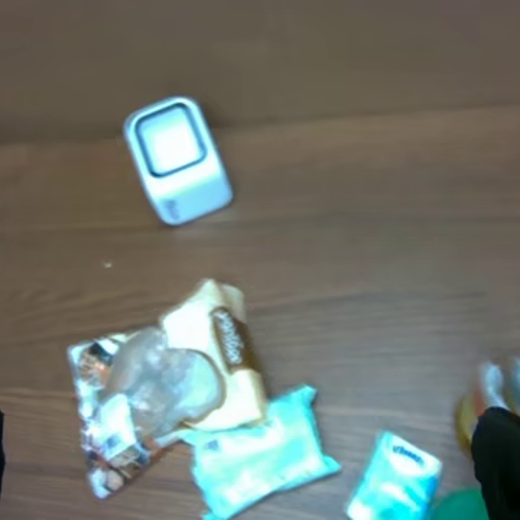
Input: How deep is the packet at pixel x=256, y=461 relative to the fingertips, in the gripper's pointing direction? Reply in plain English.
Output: The packet at pixel x=256, y=461 lies ahead of the gripper tips, along the gripper axis, by 224 millimetres.
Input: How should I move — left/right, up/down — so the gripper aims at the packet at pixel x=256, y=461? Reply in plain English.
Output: To point right at the packet at pixel x=256, y=461, I need to shift 4 millimetres right and 257 millimetres down.
